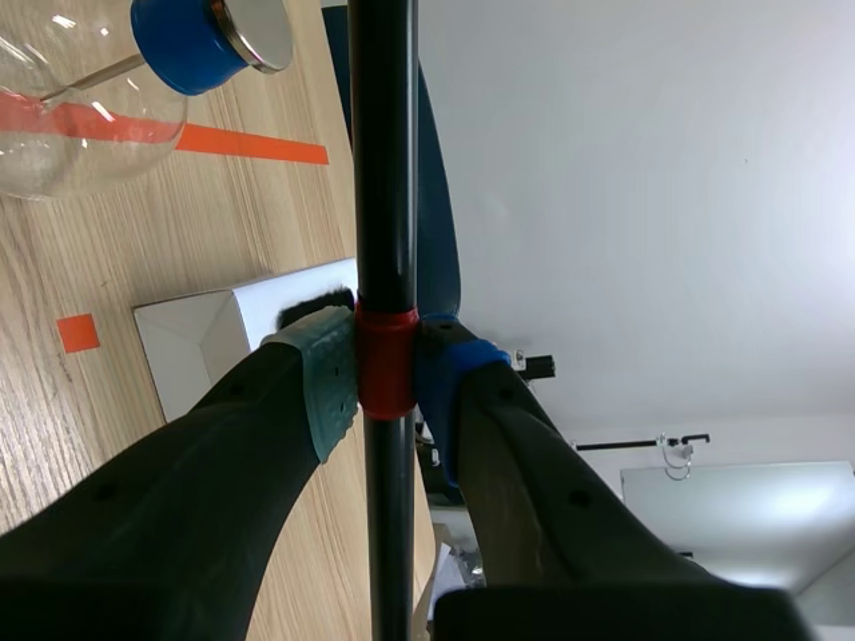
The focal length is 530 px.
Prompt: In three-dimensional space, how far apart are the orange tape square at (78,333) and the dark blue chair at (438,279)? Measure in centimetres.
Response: Measured point to point, the orange tape square at (78,333) and the dark blue chair at (438,279) are 47.4 centimetres apart.

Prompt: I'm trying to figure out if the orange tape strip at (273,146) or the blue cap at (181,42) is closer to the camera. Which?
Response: Weighing the orange tape strip at (273,146) against the blue cap at (181,42) for camera distance, the nearer is the blue cap.

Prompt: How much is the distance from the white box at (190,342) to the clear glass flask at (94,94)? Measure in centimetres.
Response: Measured point to point, the white box at (190,342) and the clear glass flask at (94,94) are 14.4 centimetres apart.

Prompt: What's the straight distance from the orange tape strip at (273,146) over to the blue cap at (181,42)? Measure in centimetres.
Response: The vector from the orange tape strip at (273,146) to the blue cap at (181,42) has a length of 28.1 centimetres.

